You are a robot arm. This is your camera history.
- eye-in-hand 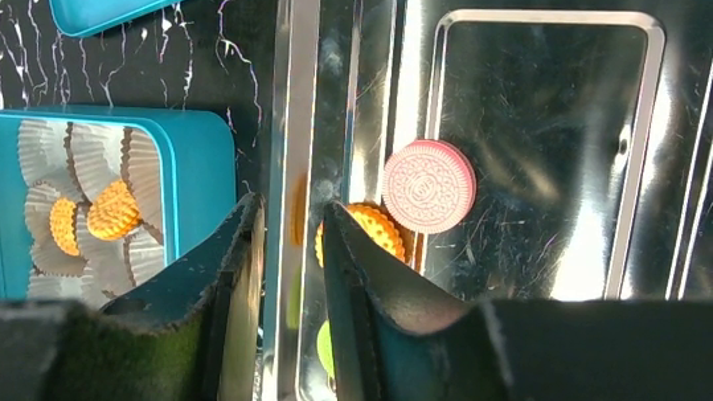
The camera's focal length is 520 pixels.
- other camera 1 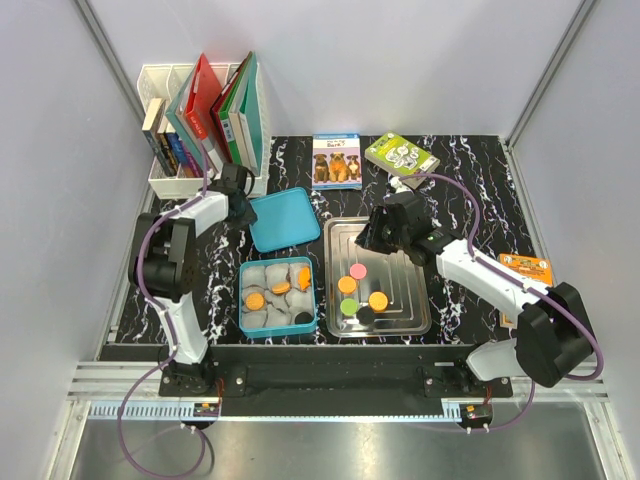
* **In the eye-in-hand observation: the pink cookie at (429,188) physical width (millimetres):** 45
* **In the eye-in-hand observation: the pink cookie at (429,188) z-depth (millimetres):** 249
